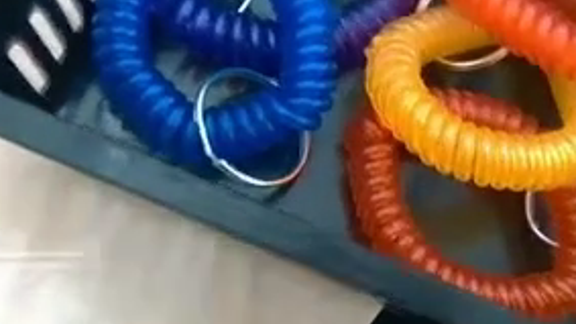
[request] Say whether the spot at pixel (497, 272) is located less than 3 in from the camera that shot this. Answer yes or no.
[reply] no
[request] So how far away from us is the spot at pixel (180, 147) in this picture?
[reply] around 4.6 in
[request] What depth would a depth sensor at the camera report for the spot at pixel (487, 68)?
[reply] around 5.6 in
[request] From the camera, how far is the spot at pixel (456, 251)?
[reply] around 5.2 in
[request] What distance separates the spot at pixel (253, 312) from the camera?
[reply] around 4.9 in
[request] Next, the distance between the spot at pixel (497, 272) and the spot at pixel (180, 147).
[reply] around 2.7 in
[request] distance camera the spot at pixel (29, 182)
[reply] around 5.0 in
